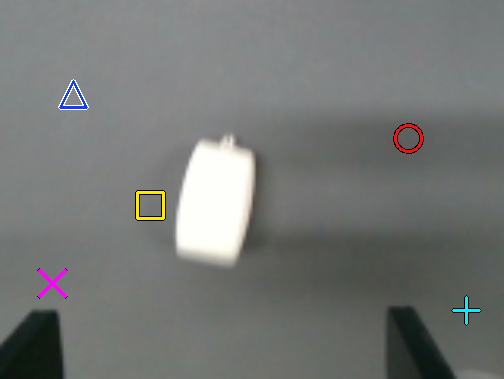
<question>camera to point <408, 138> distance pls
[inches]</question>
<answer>12.3</answer>
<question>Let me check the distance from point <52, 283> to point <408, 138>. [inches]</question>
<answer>9.1</answer>
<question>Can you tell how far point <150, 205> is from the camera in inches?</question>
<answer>13.2</answer>
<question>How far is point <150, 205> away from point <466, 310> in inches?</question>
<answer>7.8</answer>
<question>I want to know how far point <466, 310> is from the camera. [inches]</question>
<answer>13.3</answer>
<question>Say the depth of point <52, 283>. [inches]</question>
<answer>13.8</answer>
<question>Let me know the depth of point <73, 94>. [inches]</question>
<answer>12.6</answer>
